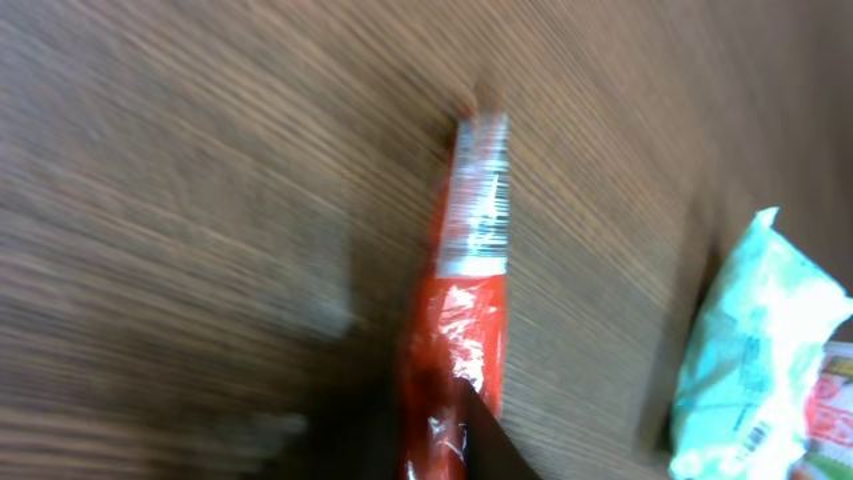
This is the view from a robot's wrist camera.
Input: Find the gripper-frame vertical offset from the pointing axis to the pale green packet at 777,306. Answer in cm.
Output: down 3.4 centimetres
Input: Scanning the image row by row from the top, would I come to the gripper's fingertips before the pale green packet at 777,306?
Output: no
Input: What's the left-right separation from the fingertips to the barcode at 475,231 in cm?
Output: right 1.1 centimetres
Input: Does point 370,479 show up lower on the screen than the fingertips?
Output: yes
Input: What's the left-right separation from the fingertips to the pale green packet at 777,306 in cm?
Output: right 15.5 centimetres
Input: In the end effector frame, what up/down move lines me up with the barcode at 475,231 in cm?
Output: up 3.6 centimetres
